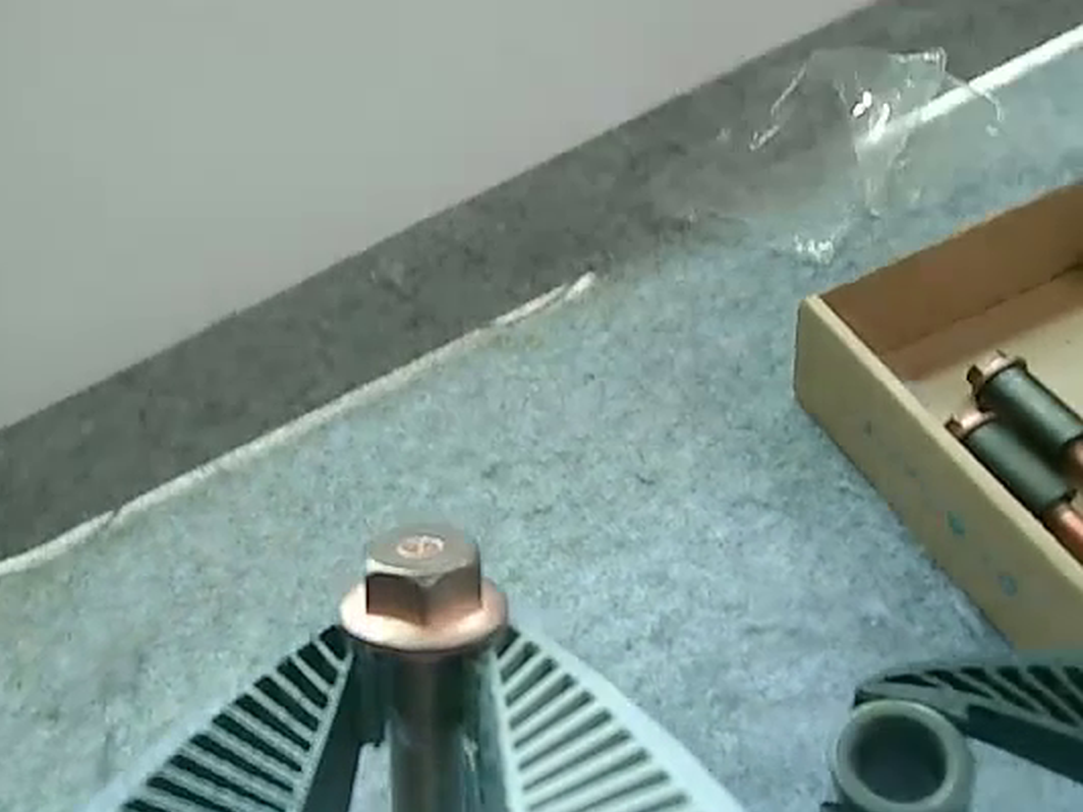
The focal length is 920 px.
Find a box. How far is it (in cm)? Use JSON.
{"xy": [890, 340], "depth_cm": 35.9}
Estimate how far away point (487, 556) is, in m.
0.358
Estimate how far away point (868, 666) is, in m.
0.295
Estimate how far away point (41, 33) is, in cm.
37.5
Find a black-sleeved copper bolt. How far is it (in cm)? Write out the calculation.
Position in the image: (1008, 391)
Opposite edges: (1018, 432), (1051, 390)
Apparent span = sqrt((1051 - 1018)**2 + (432 - 390)**2) = 53 px
Actual span ~ 1.8 cm
Distance from the camera = focal length * actual span / apparent span = 920 * 1.8 / 53 = 31.2 cm
